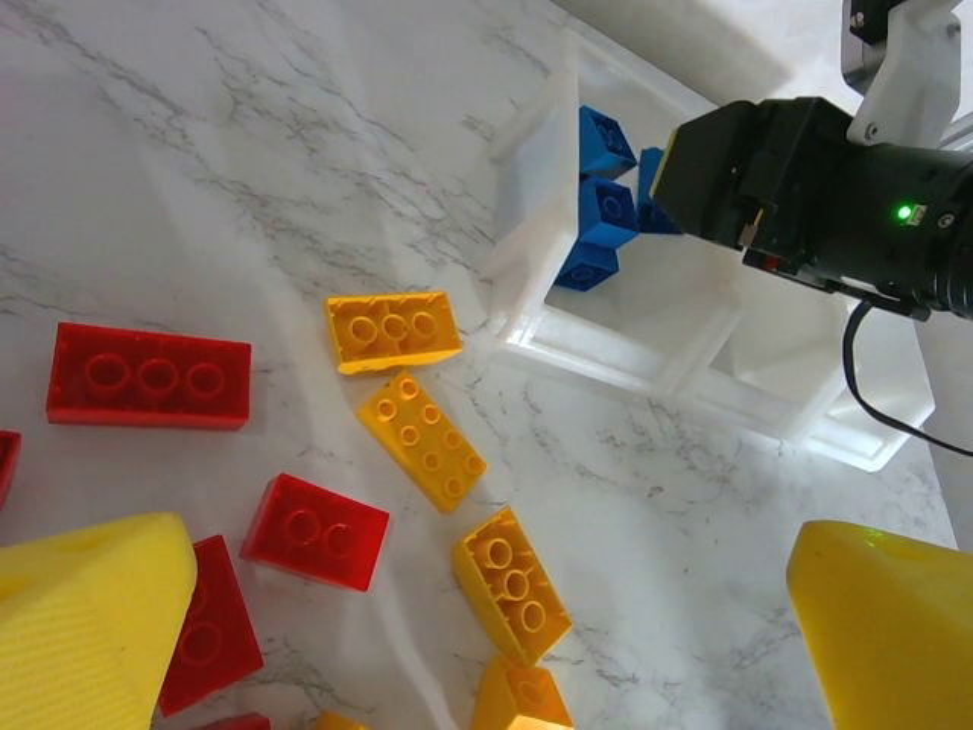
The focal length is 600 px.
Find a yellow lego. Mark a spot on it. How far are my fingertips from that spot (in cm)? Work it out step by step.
Where the fingertips would meet: pixel (490, 548), depth ≈ 9.5 cm
Yellow lego: pixel (525, 619), depth ≈ 27.1 cm
Forward = object depth - fingertip depth = 27.1 - 9.5 = 17.6 cm
Right of the fingertips ≈ 1.8 cm
Down from the fingertips ≈ 8.8 cm
Total distance = √(forward² + right² + down²) = √(17.6² + 1.8² + 8.8²) = 19.8 cm
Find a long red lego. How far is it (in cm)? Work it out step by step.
Pixel: (113, 376)
Edge pixels: (146, 426), (153, 332)
Apparent span = √((153 - 146)² + (426 - 332)²) = 94 px
Actual span ≈ 3.4 cm
Depth = focal length · actual span / apparent span = 600 · 3.4 / 94 = 21.7 cm
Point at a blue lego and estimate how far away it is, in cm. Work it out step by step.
Pixel: (605, 152)
Edge pixels: (608, 117), (608, 178)
Apparent span = 178 - 117 = 61 px
Actual span ≈ 3.6 cm
Depth = focal length · actual span / apparent span = 600 · 3.6 / 61 = 35.4 cm
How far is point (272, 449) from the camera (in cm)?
24.9
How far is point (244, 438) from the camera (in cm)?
24.5
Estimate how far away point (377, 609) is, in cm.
25.2
